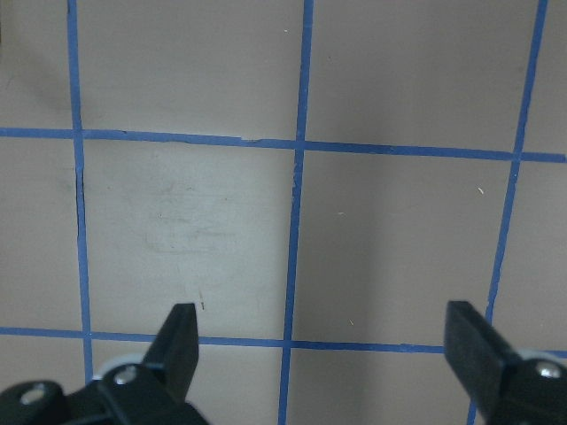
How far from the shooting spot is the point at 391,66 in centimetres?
43.5

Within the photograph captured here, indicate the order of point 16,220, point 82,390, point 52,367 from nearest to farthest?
point 82,390 → point 16,220 → point 52,367

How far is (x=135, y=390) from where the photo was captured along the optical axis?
9.3cm

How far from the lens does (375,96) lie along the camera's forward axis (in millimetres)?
441

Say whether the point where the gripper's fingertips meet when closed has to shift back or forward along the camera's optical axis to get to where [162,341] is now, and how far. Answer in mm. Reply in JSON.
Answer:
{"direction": "back", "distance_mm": 42}

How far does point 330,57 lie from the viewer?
432mm

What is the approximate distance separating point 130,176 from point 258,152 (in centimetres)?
14.3

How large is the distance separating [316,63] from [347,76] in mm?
35

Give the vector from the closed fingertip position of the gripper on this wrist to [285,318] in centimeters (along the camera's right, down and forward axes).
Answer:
(-1.8, 9.0, 33.7)

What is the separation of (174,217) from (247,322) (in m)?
0.152

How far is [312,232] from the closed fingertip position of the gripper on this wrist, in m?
0.315

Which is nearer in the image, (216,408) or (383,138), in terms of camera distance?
(383,138)

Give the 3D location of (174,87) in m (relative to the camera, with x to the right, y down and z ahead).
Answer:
(-0.122, -0.131, 0.437)

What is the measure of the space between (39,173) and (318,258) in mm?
324

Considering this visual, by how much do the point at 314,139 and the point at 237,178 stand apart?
0.311 feet

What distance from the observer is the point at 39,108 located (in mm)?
439

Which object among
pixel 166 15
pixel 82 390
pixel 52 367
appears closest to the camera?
pixel 82 390

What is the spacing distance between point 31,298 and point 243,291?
9.83 inches

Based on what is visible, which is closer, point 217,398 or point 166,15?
point 166,15

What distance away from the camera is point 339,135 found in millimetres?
449

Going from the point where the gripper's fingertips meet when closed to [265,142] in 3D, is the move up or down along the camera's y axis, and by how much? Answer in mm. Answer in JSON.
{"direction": "up", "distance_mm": 114}

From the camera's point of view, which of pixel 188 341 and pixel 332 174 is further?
pixel 332 174

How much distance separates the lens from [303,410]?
20.61 inches

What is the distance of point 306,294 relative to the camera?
0.490 meters

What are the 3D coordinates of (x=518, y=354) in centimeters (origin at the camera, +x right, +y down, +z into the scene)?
(6.0, 3.8, 10.9)

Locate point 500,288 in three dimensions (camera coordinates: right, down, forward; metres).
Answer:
(0.248, 0.092, 0.491)

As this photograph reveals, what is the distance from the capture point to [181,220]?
1.537 ft
